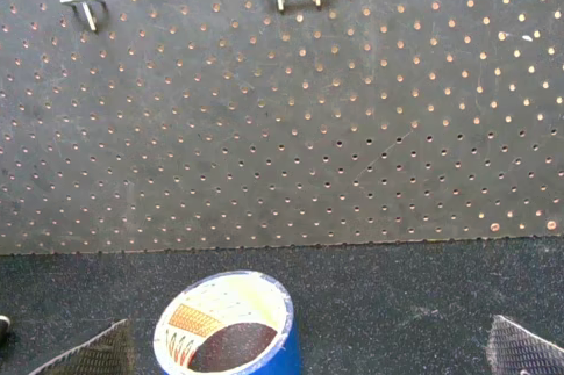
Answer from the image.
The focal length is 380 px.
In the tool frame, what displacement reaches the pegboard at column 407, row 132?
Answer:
right: 78 mm; down: 25 mm; forward: 246 mm
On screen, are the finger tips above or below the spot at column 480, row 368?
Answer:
above
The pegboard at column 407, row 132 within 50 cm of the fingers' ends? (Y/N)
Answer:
Y
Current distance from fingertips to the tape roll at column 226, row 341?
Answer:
roughly 211 mm
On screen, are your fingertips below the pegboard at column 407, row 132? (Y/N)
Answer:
Y
